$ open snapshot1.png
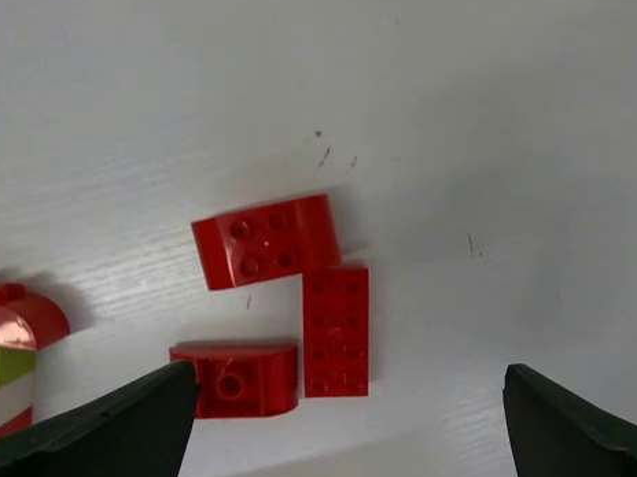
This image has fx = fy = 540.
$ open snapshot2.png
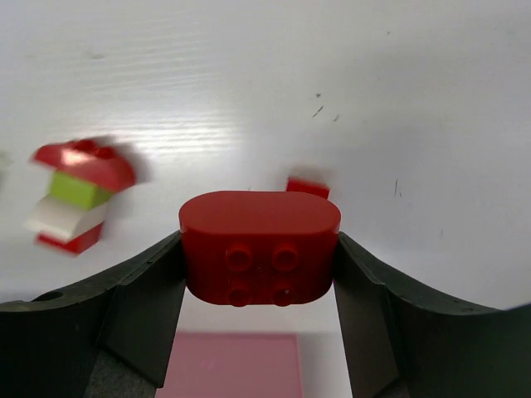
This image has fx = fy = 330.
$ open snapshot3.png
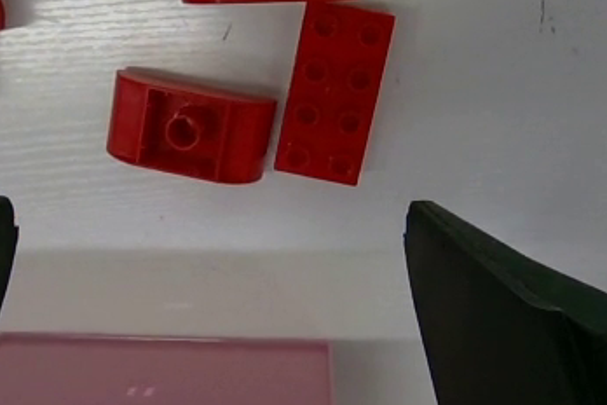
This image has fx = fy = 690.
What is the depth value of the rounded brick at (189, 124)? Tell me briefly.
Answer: The rounded brick at (189, 124) sits about 25.8 centimeters away.
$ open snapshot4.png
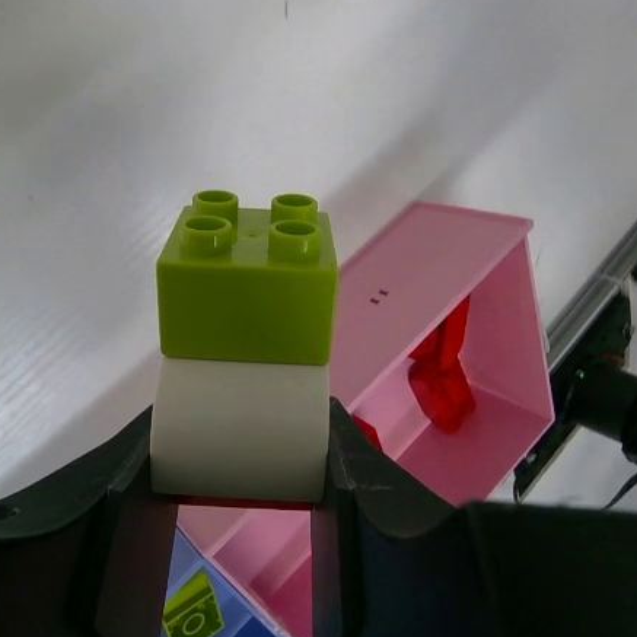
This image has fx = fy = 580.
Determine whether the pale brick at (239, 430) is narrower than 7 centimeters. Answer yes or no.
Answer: yes
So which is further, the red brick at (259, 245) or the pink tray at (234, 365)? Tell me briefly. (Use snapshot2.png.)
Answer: That would be the pink tray.
